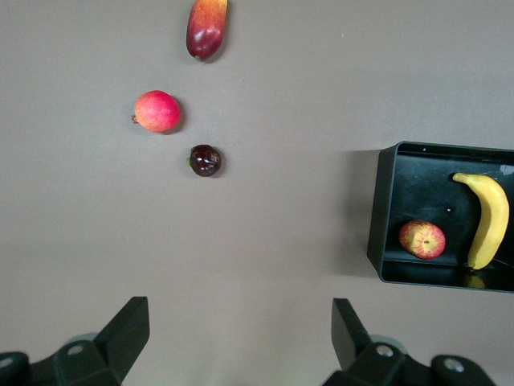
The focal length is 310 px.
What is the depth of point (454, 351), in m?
0.652
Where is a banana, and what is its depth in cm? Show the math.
Location: (493, 223)
Edges: (477, 175), (492, 258)
Size in the image = √((492 − 477)² + (258 − 175)²) = 84 px
True size ≈ 16.1 cm
Depth = focal length × true size ÷ size in the image = 310 × 16.1 ÷ 84 = 59.4 cm
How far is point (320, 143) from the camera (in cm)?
61.1
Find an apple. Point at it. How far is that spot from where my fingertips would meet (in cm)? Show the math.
Where the fingertips would meet: at (240, 314), depth ≈ 16.4 cm
Apple: at (422, 237), depth ≈ 55.9 cm
Forward = object depth − fingertip depth = 55.9 − 16.4 = 39.5 cm
Right of the fingertips ≈ 30.4 cm
Down from the fingertips ≈ 1.2 cm
Distance = √(forward² + right² + down²) = √(39.5² + 30.4² + 1.2²) = 49.9 cm
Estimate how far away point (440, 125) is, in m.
0.600
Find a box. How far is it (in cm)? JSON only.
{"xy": [414, 188], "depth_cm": 61.5}
